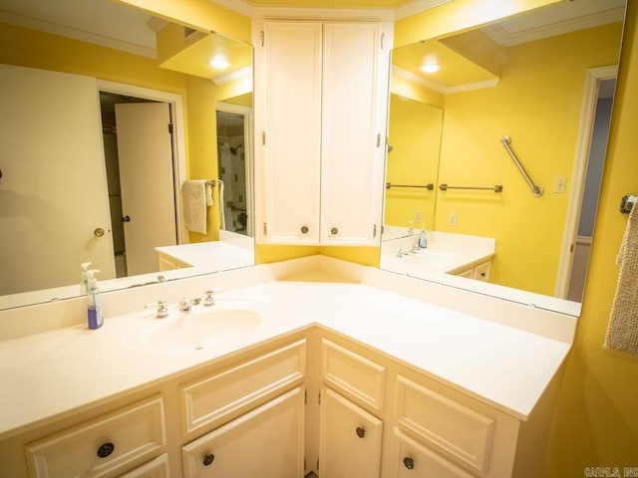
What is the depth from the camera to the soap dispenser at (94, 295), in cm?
113.3
